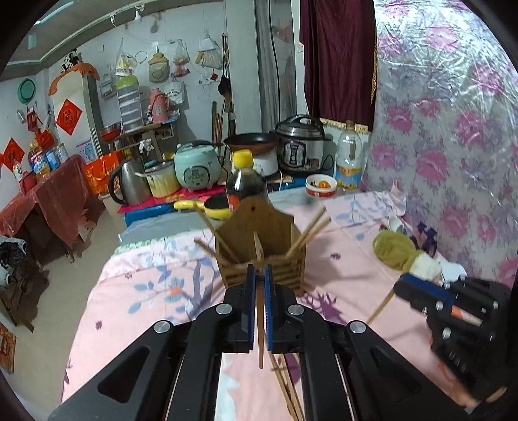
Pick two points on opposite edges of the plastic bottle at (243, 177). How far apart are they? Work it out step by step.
Real size ≈ 8.0 cm
Edge pixels: (237, 150), (248, 196)
Size in the image = sqrt((248 - 237)^2 + (196 - 150)^2) = 47 px
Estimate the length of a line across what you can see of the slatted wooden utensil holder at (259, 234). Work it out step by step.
Real size ≈ 15.2 cm
Edge pixels: (215, 241), (305, 248)
Size in the image = sqrt((305 - 215)^2 + (248 - 241)^2) = 90 px
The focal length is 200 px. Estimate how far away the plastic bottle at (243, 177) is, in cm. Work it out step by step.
Depth = focal length * real size / size in the image = 200 * 8.0 / 47 = 34.0 cm
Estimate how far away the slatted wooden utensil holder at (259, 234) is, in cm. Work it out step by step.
Depth = focal length * real size / size in the image = 200 * 15.2 / 90 = 33.8 cm
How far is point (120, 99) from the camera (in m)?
1.31
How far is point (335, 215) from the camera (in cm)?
60.2
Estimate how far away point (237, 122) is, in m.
2.03
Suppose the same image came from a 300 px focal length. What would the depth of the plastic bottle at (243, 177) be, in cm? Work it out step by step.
Depth = focal length * real size / size in the image = 300 * 8.0 / 47 = 51.1 cm
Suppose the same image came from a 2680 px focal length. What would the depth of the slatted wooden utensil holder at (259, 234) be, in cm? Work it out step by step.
Depth = focal length * real size / size in the image = 2680 * 15.2 / 90 = 452.6 cm
